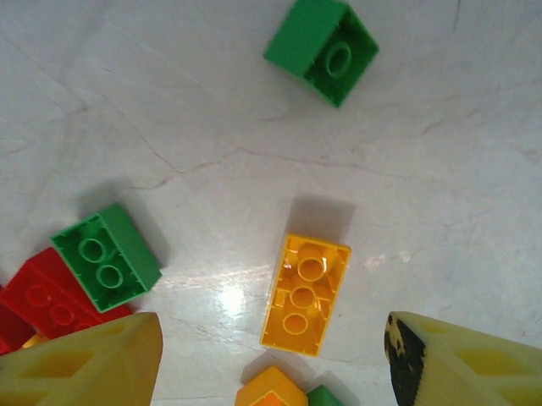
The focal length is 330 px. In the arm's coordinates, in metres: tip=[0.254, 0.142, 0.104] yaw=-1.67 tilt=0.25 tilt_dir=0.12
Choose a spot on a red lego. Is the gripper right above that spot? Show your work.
Red lego: at (44, 293)
Going straight down, the gripper lands at: (280, 233)
Gap right in the image ~ -0.128 m
Gap up in the image ~ -0.030 m
Image right, in the arm's axes = (cos(yaw), sin(yaw)) = (cos(-1.67), sin(-1.67)) = (-0.099, -0.995)
Image up, in the arm's axes = (-sin(yaw), cos(yaw)) = (0.995, -0.099)
Move = gap right * image right + gap up * image up = -0.128 * (-0.099, -0.995) + (-0.030) * (0.995, -0.099) = (-0.017, 0.130) m
New position = tip + move = (0.254, 0.142) + (-0.017, 0.130) = (0.237, 0.272) m
Length of the move = sqrt((-0.017)**2 + 0.130**2) = 0.131 m
Lined up (within 0.02 m)? 0.131 >= 0.02, so no
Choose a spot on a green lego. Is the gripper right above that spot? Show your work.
Green lego: at (323, 44)
Going straight down, the gripper lands at: (280, 233)
Gap right in the image ~ 0.018 m
Gap up in the image ~ 0.086 m
Image right, in the arm's axes = (cos(yaw), sin(yaw)) = (cos(-1.67), sin(-1.67)) = (-0.099, -0.995)
Image up, in the arm's axes = (-sin(yaw), cos(yaw)) = (0.995, -0.099)
Move = gap right * image right + gap up * image up = 0.018 * (-0.099, -0.995) + 0.086 * (0.995, -0.099) = (0.084, -0.026) m
New position = tip + move = (0.254, 0.142) + (0.084, -0.026) = (0.338, 0.116) m
Length of the move = sqrt(0.084**2 + (-0.026)**2) = 0.088 m
Lined up (within 0.02 m)? 0.088 >= 0.02, so no
